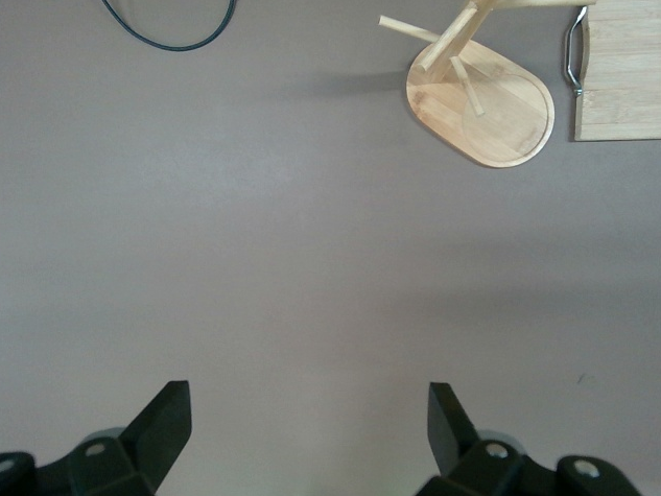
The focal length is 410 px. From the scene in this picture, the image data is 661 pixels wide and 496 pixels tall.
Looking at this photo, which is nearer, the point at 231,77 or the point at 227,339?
the point at 231,77

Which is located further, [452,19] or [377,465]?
[377,465]

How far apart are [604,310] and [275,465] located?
1.894ft

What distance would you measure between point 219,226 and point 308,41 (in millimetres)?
302

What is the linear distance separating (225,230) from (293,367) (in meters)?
0.243

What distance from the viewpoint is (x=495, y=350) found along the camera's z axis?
0.620 metres

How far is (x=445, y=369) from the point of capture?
62.9 centimetres

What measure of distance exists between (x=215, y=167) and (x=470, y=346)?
1.567ft

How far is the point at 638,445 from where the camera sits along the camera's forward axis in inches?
24.47

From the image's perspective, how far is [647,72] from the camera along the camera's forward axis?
542 millimetres

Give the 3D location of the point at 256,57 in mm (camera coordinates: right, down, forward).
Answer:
(-108, -278, 593)

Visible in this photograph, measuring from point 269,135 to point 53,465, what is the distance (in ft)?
1.796

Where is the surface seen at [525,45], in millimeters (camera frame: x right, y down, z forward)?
(274, -284, 564)

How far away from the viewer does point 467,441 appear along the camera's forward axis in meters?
0.113

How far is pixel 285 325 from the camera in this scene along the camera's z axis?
0.639 metres

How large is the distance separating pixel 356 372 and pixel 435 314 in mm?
155

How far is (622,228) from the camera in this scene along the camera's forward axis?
584 mm

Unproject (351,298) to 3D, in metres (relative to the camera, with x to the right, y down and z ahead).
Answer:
(0.032, 0.078, 0.626)

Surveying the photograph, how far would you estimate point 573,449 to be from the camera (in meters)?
0.630

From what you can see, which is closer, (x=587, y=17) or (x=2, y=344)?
(x=587, y=17)

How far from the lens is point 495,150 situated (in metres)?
0.575
